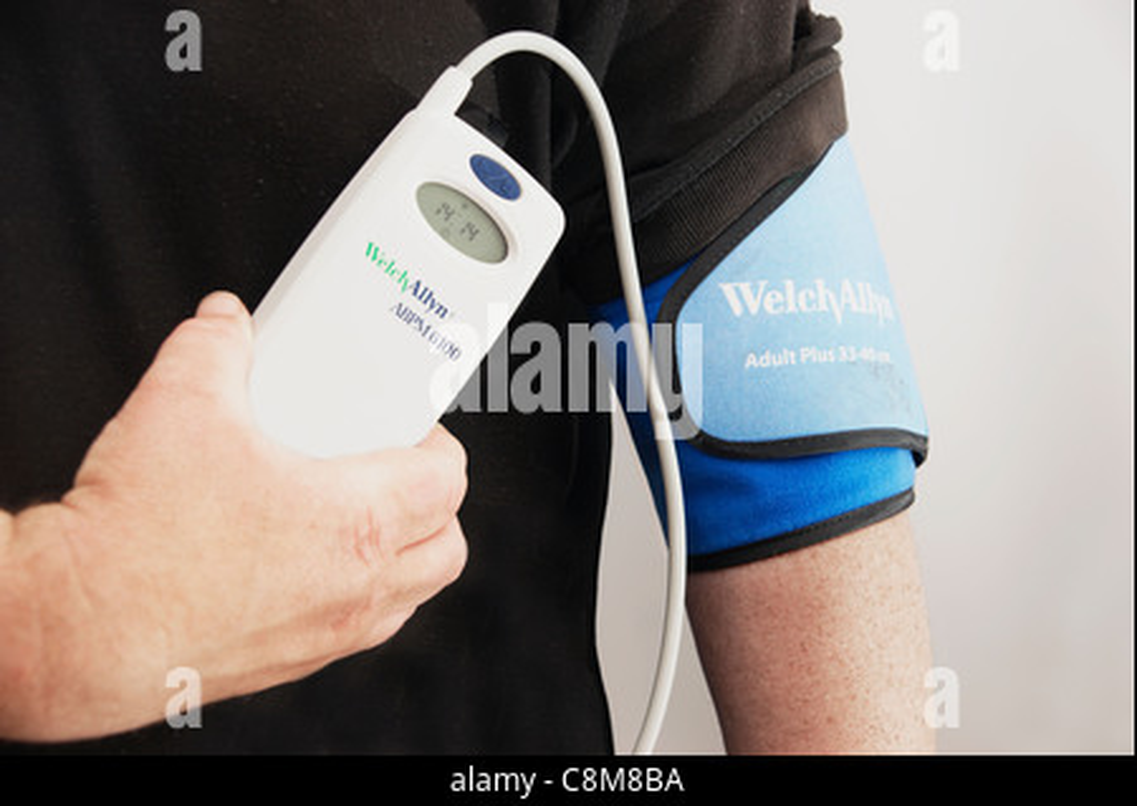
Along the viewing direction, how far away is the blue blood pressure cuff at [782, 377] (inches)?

19.5 in.

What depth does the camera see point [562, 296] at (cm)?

53.4 cm.

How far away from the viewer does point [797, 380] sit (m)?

0.494 m.

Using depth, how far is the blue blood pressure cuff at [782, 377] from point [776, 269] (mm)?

44 mm.

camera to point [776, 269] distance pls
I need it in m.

0.496 m.

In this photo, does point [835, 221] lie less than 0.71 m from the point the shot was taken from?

Yes.

